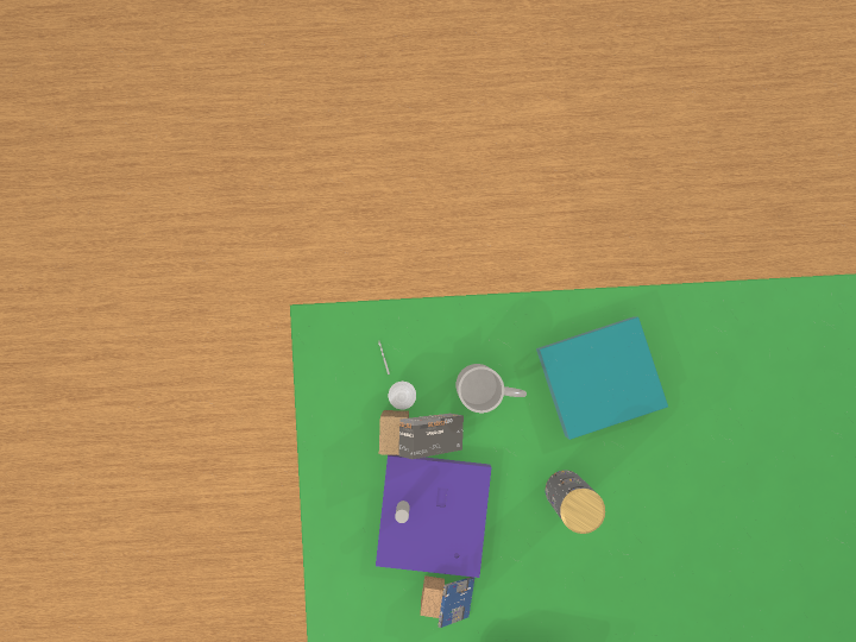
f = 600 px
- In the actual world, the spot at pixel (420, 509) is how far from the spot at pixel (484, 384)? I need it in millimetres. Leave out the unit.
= 228
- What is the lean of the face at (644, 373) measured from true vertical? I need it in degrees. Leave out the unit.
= 90
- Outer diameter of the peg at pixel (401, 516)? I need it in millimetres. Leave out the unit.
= 21
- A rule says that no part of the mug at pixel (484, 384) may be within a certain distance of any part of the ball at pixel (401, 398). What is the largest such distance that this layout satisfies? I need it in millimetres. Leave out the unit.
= 66
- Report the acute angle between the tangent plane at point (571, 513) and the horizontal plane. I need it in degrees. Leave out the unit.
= 1
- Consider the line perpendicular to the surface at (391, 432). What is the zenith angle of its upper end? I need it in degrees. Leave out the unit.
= 0
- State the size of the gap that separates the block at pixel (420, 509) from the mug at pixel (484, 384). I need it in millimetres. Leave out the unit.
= 93
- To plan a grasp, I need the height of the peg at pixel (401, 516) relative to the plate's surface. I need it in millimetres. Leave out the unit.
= 48
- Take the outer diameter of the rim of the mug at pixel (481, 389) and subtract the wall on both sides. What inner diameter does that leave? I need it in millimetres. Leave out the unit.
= 63
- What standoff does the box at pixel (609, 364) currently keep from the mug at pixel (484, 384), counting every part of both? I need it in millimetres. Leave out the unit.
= 44
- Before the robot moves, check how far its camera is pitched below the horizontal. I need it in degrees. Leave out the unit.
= 89
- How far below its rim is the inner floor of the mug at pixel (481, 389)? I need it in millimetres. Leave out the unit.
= 74
